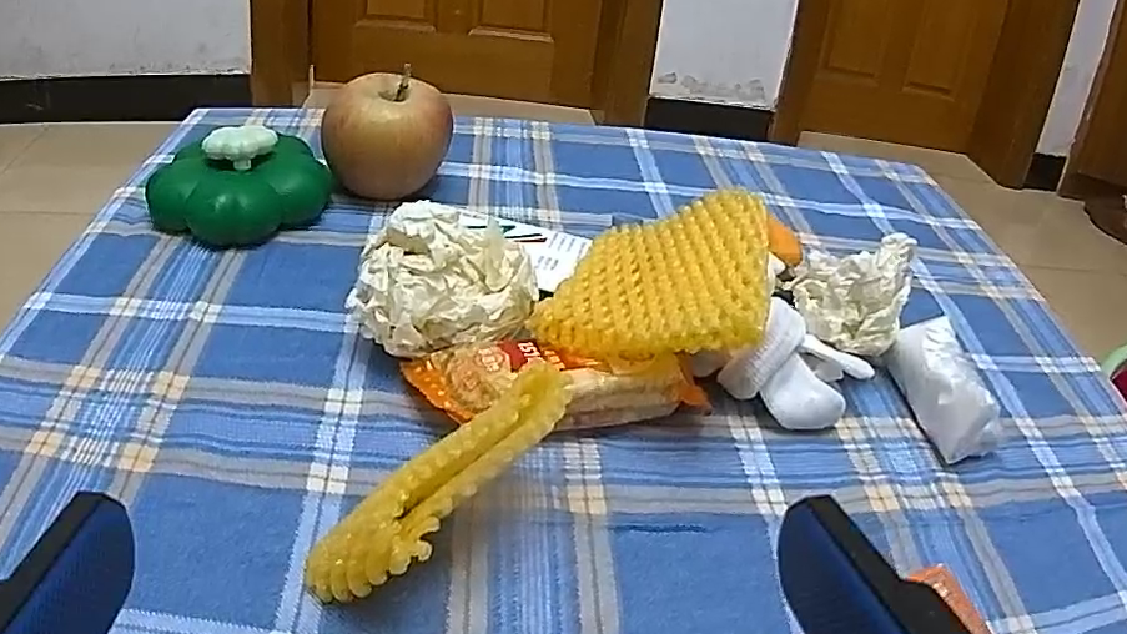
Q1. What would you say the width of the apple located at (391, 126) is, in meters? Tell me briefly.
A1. Edge to edge, the apple located at (391, 126) spans 0.065 m.

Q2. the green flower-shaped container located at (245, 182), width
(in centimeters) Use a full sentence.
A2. To fit around the green flower-shaped container located at (245, 182), the fingers should spread 9.0 cm.

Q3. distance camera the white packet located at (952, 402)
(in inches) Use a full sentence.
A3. From where the picture was taken, the white packet located at (952, 402) is about 10.1 in away.

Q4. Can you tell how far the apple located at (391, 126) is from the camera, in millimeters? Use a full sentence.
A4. The apple located at (391, 126) is at a depth of 379 mm.

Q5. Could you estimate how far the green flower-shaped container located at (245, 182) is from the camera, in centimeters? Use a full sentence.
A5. The depth of the green flower-shaped container located at (245, 182) is 36.2 cm.

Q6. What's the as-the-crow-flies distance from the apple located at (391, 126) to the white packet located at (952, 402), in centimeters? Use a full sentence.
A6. As the crow flies, the apple located at (391, 126) to the white packet located at (952, 402) is 28.9 cm.

